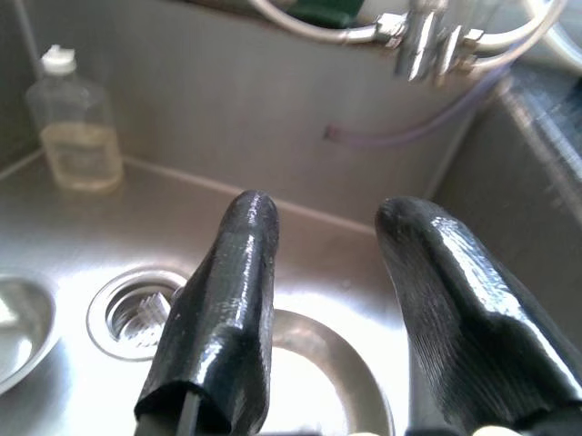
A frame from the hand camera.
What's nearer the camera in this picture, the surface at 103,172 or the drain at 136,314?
the drain at 136,314
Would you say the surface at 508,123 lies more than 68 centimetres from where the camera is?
no
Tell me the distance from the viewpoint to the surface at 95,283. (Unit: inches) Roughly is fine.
about 15 inches
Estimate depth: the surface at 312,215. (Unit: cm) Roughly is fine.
about 49 centimetres
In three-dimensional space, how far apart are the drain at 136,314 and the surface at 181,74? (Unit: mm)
about 268 millimetres
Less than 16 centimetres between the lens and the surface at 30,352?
no
